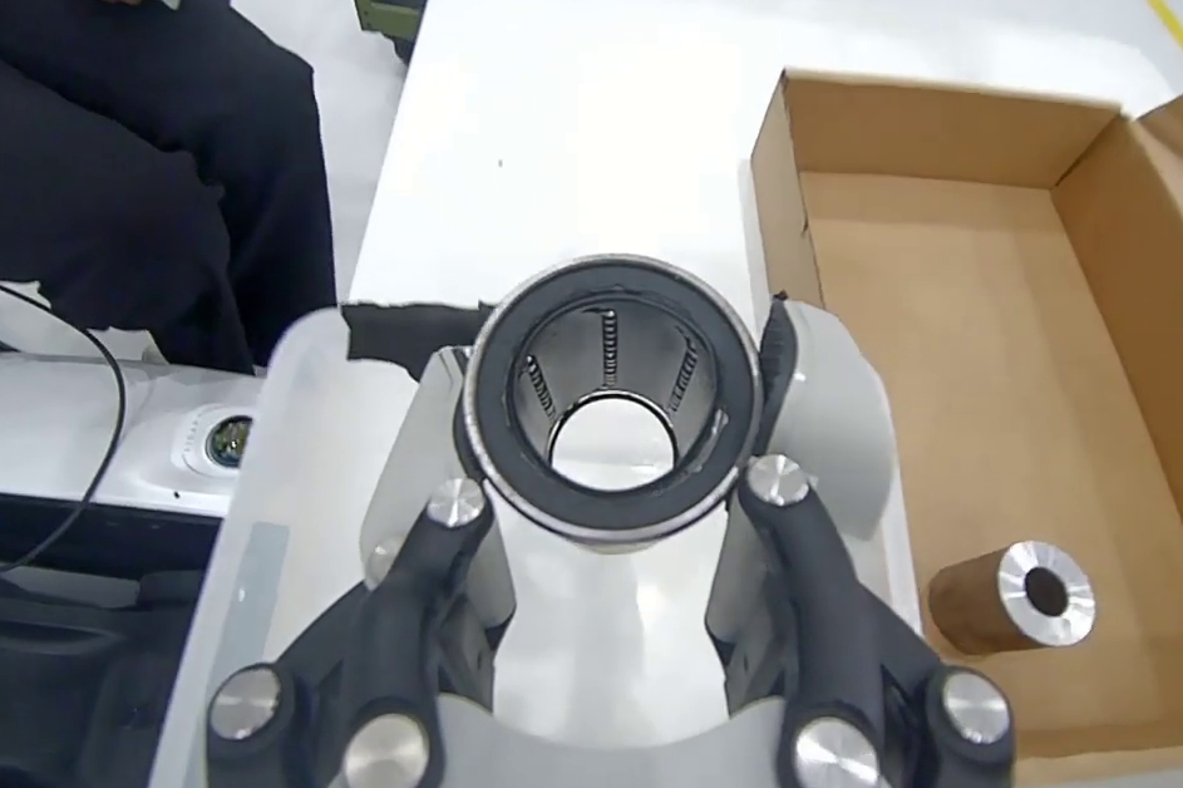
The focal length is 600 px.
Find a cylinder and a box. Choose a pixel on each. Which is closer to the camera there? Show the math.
Cylinder: at (1024, 596), depth ≈ 21.4 cm
Box: at (1140, 348), depth ≈ 31.3 cm
Depths: 21.4 < 31.3
Closer: cylinder
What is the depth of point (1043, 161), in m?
0.364
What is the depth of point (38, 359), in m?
0.529
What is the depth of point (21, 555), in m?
0.467
